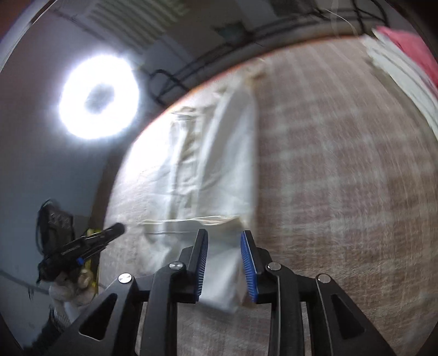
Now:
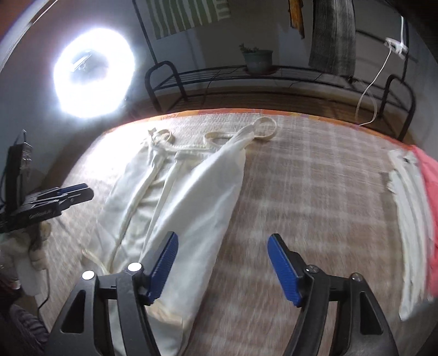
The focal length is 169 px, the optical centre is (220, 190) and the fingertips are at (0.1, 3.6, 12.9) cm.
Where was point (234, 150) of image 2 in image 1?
[240, 86]
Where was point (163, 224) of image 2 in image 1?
[205, 161]
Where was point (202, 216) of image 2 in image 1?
[233, 136]
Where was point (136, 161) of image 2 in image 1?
[171, 134]
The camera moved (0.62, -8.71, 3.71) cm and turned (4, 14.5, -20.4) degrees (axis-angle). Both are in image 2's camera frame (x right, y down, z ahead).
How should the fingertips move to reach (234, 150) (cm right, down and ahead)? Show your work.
Match in image 1: (240, 86)
Lens distortion: too large to triangulate
Estimated depth ≈ 20.6 cm
Right of the camera = (x − centre x) × depth ÷ focal length = (234 − 220) × 20.6 ÷ 169 = 1.7 cm
Down from the camera = (y − centre y) × depth ÷ focal length = (150 − 190) × 20.6 ÷ 169 = -4.9 cm
From the fingertips = (right, down, depth) − fingertips = (1.7, -4.9, 20.6) − (0.1, 3.6, 12.9) = (1.6, -8.5, 7.7) cm
Between the fingers? no
